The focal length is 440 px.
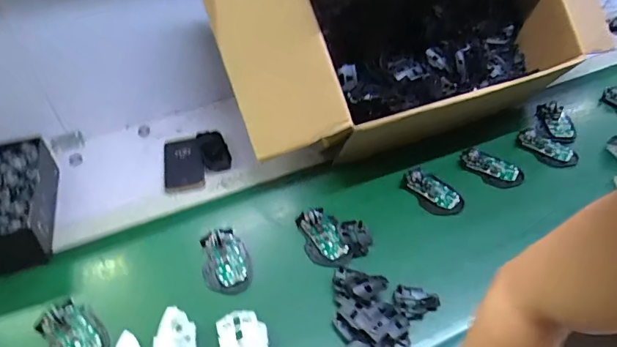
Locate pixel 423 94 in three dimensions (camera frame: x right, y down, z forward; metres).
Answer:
(0.215, -0.148, 0.817)

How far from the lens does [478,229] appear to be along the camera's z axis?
82.2 centimetres

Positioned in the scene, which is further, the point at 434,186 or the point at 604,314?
the point at 434,186

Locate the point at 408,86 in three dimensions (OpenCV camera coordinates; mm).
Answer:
(185, -160, 810)

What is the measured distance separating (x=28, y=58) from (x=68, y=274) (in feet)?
1.365

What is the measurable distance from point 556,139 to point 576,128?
63mm

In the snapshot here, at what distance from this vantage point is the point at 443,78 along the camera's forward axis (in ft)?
2.712

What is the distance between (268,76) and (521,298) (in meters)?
0.514

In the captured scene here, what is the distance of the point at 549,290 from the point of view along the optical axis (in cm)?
37.1

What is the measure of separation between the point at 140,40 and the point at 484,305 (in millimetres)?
804

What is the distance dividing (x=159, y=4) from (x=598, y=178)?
910 millimetres

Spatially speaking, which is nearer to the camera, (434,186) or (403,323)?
(403,323)

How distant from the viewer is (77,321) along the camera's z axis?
2.035 feet

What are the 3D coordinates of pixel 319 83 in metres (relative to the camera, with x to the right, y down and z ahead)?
(0.018, -0.145, 0.702)

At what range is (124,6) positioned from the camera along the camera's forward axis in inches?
33.25

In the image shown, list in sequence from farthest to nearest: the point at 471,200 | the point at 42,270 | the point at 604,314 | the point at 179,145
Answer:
the point at 179,145 → the point at 471,200 → the point at 42,270 → the point at 604,314

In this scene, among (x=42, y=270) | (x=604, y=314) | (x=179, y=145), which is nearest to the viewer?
(x=604, y=314)

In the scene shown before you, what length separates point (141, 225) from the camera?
74.5 cm

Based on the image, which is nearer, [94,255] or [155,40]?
[94,255]

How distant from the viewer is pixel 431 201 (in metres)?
0.771

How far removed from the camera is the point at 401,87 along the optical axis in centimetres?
80.7

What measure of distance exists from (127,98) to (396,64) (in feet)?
1.841

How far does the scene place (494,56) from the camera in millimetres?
880
